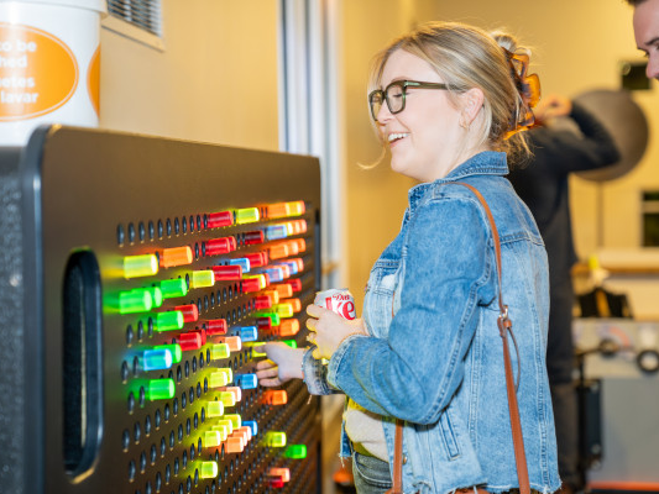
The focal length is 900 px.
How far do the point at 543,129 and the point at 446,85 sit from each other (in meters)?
2.34

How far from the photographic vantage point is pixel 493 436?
1.40m

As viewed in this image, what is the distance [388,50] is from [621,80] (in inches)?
376

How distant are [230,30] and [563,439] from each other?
2464 millimetres

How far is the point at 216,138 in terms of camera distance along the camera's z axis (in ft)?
7.19

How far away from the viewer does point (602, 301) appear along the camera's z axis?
489 centimetres

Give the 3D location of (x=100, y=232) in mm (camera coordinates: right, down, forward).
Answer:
(-229, -14, 901)

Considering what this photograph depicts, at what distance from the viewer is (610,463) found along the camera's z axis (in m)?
4.38

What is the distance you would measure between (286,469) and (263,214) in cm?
48

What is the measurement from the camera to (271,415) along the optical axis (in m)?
1.65

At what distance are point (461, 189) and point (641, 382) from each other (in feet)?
11.2

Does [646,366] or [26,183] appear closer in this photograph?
[26,183]

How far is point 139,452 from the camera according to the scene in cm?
100

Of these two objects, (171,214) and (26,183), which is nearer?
(26,183)

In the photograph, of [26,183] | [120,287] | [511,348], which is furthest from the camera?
[511,348]

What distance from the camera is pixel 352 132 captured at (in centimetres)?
521

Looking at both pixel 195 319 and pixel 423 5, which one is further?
pixel 423 5

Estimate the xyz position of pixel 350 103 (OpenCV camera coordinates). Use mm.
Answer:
(120, -825, 5171)

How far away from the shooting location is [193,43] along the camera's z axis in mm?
2017

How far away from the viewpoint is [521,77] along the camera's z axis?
169 centimetres

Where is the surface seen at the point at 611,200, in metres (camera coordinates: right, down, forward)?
(3.19, -0.53, 10.29)

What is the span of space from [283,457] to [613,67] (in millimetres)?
9657

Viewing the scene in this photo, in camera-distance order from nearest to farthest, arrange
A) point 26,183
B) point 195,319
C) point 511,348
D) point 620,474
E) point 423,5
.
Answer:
point 26,183, point 195,319, point 511,348, point 620,474, point 423,5
